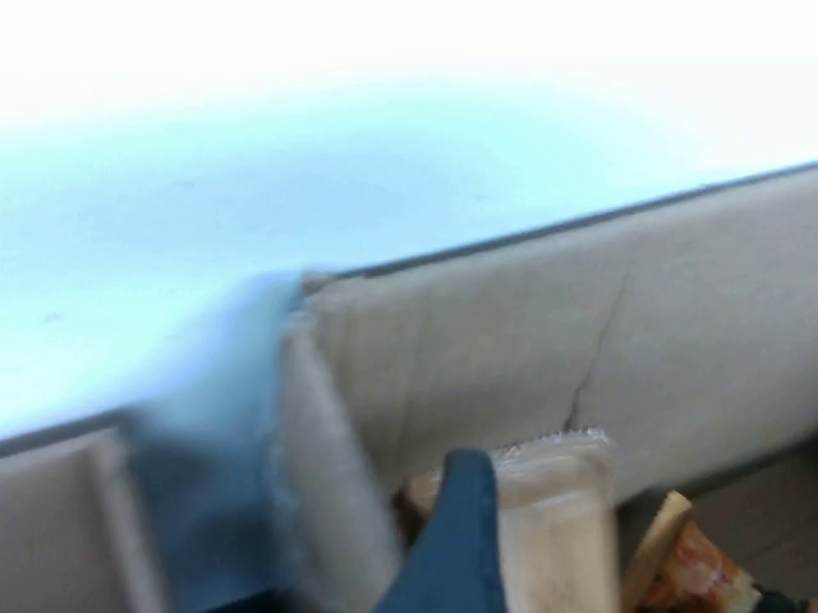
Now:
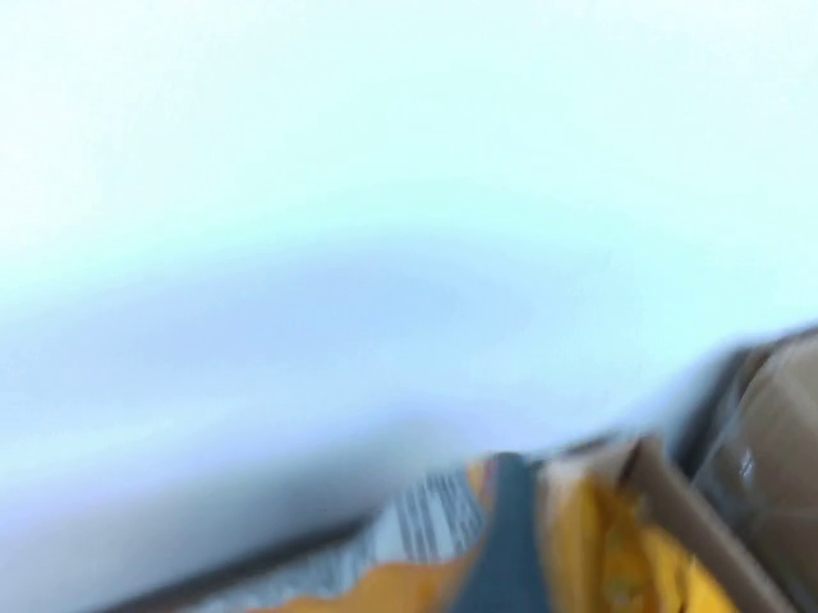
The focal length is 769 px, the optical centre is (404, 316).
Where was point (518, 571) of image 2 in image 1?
on the gripper
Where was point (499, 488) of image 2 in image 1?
on the gripper
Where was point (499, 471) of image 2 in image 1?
on the gripper
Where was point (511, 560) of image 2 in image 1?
on the gripper
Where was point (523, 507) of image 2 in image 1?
on the gripper
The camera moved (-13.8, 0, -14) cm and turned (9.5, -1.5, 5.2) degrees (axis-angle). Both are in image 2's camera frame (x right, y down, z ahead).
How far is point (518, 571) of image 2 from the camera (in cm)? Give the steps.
Match in image 1: it moves with the camera, so can't triangulate
Depth ~ 7.9 cm
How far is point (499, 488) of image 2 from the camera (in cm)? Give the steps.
Match in image 1: it moves with the camera, so can't triangulate
Depth ~ 9.8 cm
